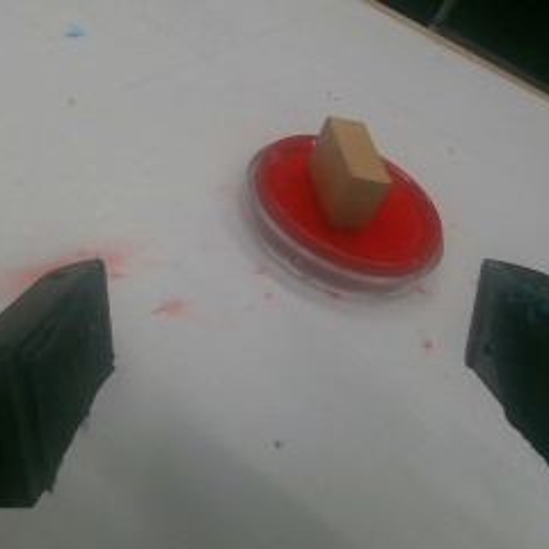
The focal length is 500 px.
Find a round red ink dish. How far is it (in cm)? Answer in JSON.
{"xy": [396, 243], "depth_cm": 17.8}
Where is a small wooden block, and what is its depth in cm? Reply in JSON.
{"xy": [348, 172], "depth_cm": 16.0}
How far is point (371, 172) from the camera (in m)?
0.16
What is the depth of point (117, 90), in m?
0.22
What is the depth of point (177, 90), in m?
0.23
